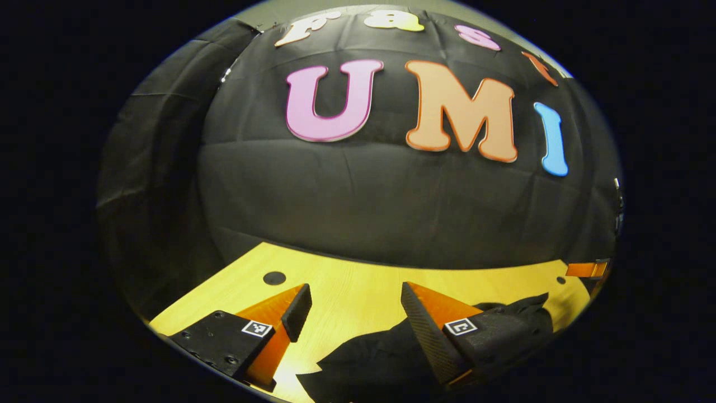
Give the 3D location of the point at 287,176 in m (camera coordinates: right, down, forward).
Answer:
(-0.184, -0.081, 0.436)

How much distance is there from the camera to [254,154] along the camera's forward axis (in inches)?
17.24

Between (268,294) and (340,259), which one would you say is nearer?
(268,294)

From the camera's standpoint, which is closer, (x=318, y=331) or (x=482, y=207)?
(x=318, y=331)

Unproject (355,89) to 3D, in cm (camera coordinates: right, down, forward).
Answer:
(-0.6, -32.1, 35.9)

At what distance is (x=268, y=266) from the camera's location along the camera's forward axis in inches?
13.87

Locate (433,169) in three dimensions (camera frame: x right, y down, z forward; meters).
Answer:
(0.177, -0.090, 0.380)

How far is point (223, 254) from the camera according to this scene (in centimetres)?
55.1

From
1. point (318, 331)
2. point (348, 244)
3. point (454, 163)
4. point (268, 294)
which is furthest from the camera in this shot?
point (348, 244)

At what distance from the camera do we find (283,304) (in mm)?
92

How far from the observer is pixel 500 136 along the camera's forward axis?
324mm

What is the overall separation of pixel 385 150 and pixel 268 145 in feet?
1.04

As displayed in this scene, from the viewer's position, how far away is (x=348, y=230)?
444 millimetres

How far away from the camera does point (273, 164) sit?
0.43 m

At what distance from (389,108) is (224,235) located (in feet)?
2.35

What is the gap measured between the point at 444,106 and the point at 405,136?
14.2 centimetres

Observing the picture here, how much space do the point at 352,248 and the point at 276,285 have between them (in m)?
0.22

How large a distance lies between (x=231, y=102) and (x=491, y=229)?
944 millimetres

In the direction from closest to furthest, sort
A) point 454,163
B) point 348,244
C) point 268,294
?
point 268,294, point 454,163, point 348,244

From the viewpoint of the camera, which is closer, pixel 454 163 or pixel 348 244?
pixel 454 163

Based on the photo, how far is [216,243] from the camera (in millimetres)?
544

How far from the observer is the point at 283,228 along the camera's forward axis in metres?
0.47

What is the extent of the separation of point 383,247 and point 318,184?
244 millimetres
